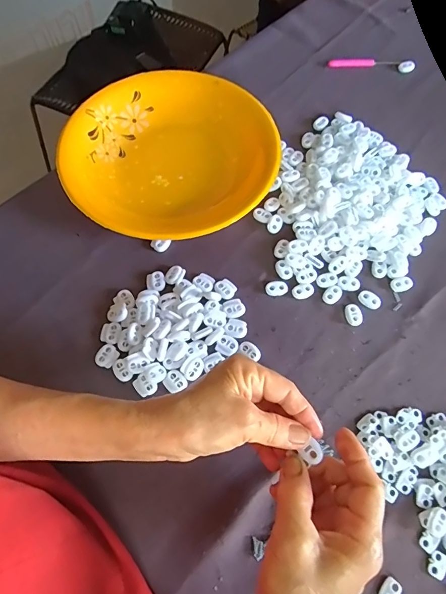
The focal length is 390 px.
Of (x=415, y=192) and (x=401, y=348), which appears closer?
(x=401, y=348)

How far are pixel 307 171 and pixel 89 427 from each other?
1.200 ft

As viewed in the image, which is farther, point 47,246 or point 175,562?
point 47,246

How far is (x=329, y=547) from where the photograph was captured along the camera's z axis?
231 millimetres

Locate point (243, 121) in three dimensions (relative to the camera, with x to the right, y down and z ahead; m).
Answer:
(0.024, -0.207, 0.458)

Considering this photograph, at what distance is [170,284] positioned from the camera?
1.322 ft

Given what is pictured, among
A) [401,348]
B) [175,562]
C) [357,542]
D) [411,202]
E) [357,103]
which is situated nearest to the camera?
[357,542]

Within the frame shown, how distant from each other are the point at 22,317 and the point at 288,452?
0.917ft

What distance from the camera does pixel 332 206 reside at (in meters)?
0.430

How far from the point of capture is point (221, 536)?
31.1 centimetres

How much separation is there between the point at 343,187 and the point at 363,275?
0.105 m

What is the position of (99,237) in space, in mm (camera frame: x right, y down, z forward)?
(-137, -66, 429)

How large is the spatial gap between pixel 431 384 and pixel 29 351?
0.382 m

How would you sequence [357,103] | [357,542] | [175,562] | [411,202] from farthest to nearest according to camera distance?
[357,103]
[411,202]
[175,562]
[357,542]

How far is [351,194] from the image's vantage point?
1.434ft

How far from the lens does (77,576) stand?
0.263 meters

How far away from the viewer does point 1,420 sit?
0.252 m

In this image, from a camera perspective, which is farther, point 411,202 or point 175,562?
point 411,202

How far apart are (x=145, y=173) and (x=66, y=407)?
30.5cm

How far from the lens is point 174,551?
1.008 feet

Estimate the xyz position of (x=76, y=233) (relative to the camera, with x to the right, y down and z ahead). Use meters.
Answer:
(-0.161, -0.071, 0.429)

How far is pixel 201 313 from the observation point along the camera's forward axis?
15.01 inches

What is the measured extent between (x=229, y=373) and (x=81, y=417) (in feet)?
0.326
